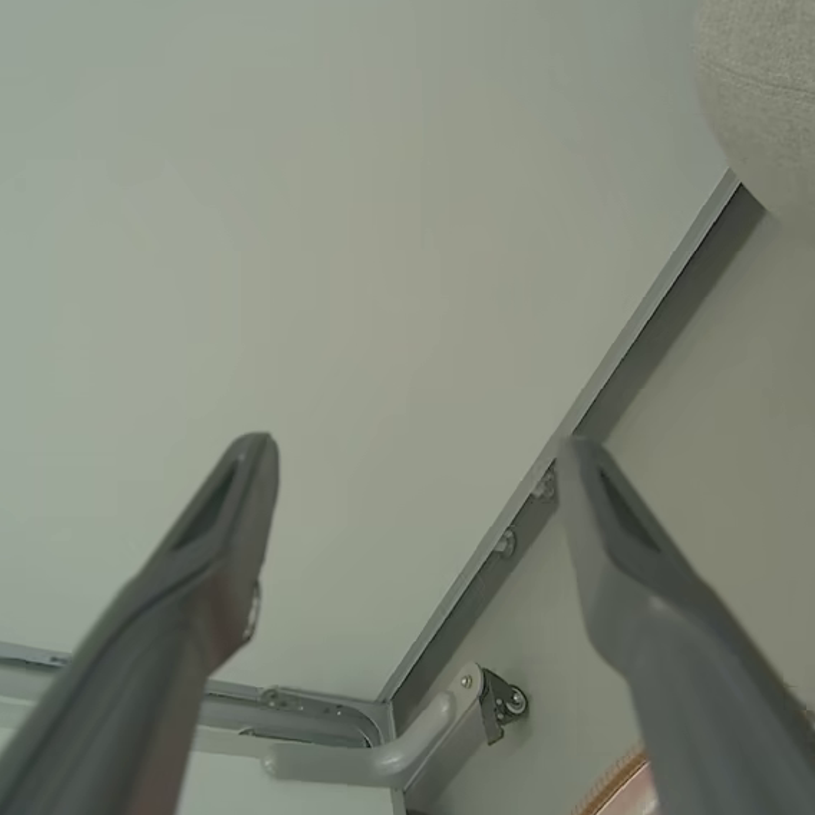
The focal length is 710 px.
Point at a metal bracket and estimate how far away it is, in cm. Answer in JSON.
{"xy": [467, 713], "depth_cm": 80.5}
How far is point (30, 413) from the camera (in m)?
0.680
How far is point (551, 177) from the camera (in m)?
0.638
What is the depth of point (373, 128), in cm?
59.5
